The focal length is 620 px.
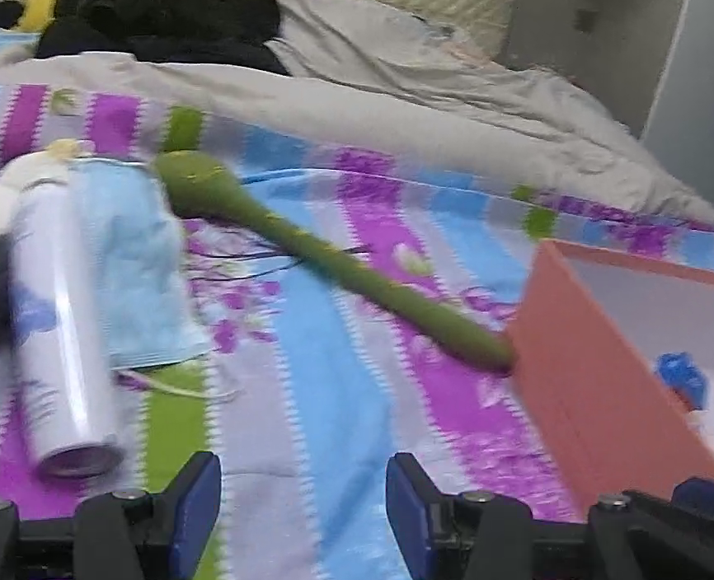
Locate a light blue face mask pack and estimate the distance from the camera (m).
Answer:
(142,268), 0.488 m

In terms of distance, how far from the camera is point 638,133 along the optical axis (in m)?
2.079

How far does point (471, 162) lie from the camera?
86.6 centimetres

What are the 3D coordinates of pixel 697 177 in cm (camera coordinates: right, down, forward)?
(140.7, -47.4, 223.5)

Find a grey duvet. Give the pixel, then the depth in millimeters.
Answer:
[430, 79], 1187 millimeters

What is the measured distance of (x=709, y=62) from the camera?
1941 millimetres

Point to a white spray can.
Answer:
(59,334)

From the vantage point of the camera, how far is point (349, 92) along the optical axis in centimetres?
89.2

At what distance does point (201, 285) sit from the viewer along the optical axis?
55.7cm

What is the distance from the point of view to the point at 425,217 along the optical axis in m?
0.785

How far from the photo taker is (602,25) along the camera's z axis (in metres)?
2.226

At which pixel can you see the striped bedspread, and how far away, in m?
(307, 400), 0.455 m

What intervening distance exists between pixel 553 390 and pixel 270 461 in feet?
0.766

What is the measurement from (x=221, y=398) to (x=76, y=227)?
166 mm

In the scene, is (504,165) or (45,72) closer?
(45,72)

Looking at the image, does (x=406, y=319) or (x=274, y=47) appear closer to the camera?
(x=406, y=319)

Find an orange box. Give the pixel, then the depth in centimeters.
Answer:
[579, 376], 44.6 centimeters

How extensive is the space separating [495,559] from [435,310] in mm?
499

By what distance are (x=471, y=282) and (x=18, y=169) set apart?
0.477 meters

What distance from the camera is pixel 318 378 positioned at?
480 mm

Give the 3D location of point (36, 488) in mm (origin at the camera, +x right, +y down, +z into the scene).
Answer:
(-193, 120, 324)

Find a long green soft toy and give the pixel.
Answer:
[331,252]

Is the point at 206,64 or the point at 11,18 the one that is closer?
the point at 206,64
